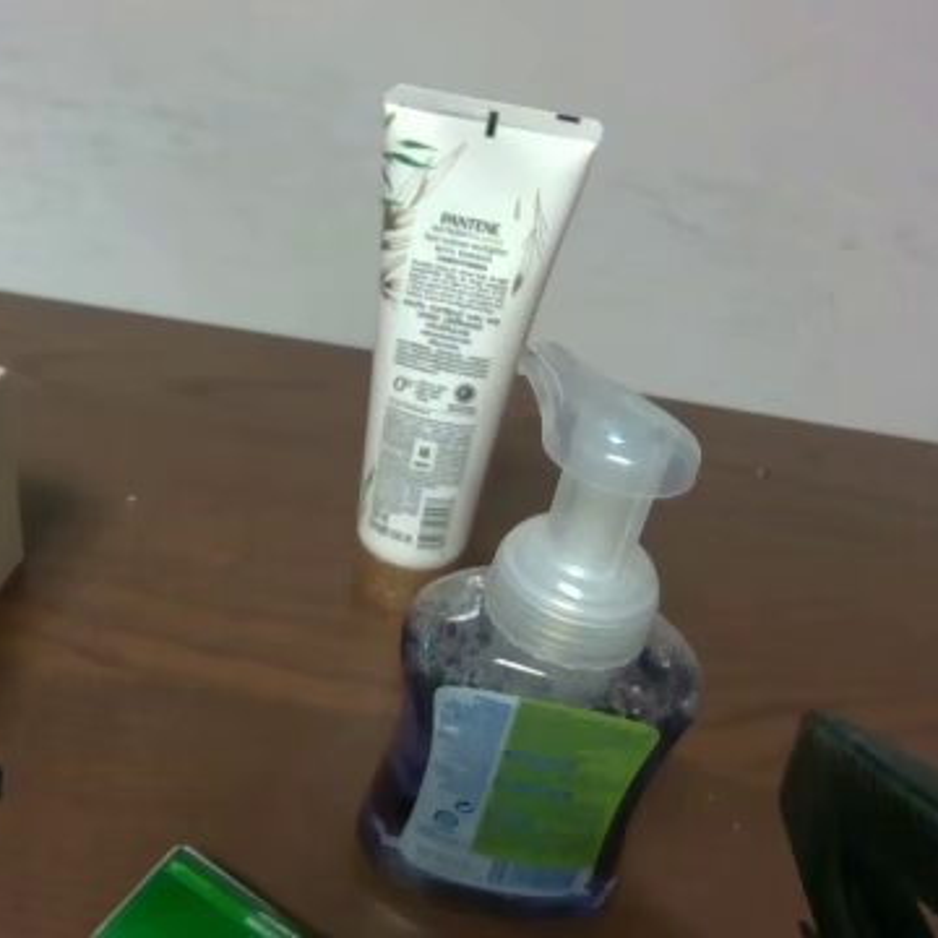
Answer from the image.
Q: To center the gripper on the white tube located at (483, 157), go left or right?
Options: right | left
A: right
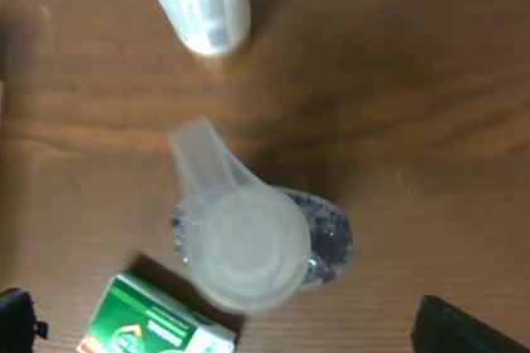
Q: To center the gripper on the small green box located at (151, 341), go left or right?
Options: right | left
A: left
